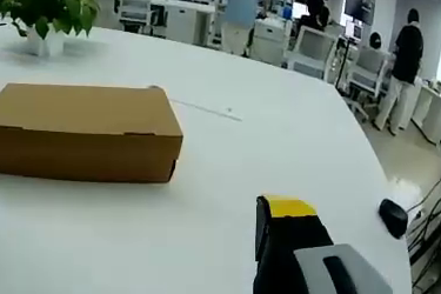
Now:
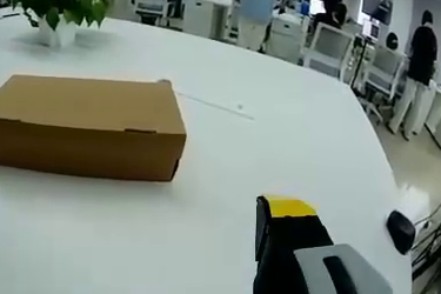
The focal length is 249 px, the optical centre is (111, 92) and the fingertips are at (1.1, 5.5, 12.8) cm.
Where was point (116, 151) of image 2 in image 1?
[114, 154]
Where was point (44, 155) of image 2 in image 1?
[43, 161]
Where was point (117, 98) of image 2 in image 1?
[113, 103]
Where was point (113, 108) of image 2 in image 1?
[110, 113]
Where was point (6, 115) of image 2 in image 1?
[6, 123]
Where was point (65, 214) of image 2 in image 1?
[67, 218]
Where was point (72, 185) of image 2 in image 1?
[71, 189]
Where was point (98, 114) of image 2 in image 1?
[96, 119]
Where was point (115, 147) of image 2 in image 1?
[114, 151]
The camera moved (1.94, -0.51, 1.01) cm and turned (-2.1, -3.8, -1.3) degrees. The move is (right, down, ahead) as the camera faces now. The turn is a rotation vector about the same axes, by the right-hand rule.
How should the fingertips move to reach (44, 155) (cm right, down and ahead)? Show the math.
In image 1: (43, 161)
Lens distortion: small
With the camera's turn undone = (43, 161) rotated by (2.1, 3.8, 1.3) degrees = (60, 149)
Shift in x = 60 - 44 = 16 px
Pixels from centre = 60 - 111 = -51 px
Depth = (focal length * move right - pixels from centre * move ahead) / shift = (249 * 1.94 - (-51) * 1.01) / 16 = (483.06 - (-51.51)) / 16 = 534.57 / 16 = 33.4 cm
Right of the camera: about -9.6 cm
Down from the camera: about 9.0 cm
From the fingertips = (right, down, depth) - fingertips = (-9.6, 9.0, 33.4) - (1.1, 5.5, 12.8) = (-10.7, 3.5, 20.6) cm
Between the fingers? no
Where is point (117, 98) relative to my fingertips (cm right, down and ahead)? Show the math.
In image 1: (113, 103)
Lens distortion: too large to triangulate
Depth: about 38.2 cm
Right of the camera = (x - centre x) * depth / focal length = (117 - 111) * 38.2 / 249 = 0.9 cm
Down from the camera = (y - centre y) * depth / focal length = (98 - 92) * 38.2 / 249 = 0.9 cm
From the fingertips = (right, down, depth) - fingertips = (0.9, 0.9, 38.2) - (1.1, 5.5, 12.8) = (-0.2, -4.6, 25.4) cm
Between the fingers? no
